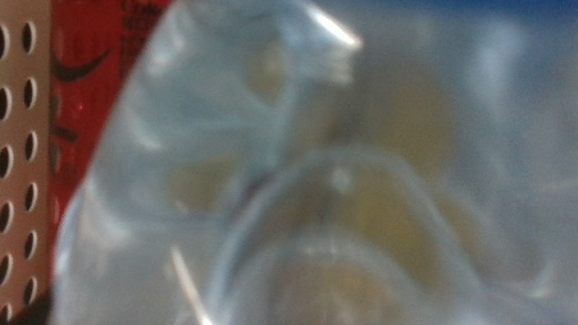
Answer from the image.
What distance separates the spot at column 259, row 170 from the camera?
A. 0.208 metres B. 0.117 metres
A.
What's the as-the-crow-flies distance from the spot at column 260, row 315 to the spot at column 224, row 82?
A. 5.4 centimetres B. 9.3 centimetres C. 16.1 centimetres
B.
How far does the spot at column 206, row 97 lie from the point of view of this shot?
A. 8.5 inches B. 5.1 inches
A.
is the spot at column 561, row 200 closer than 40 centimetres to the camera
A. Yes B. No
A.
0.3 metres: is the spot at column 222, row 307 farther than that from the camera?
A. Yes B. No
B.
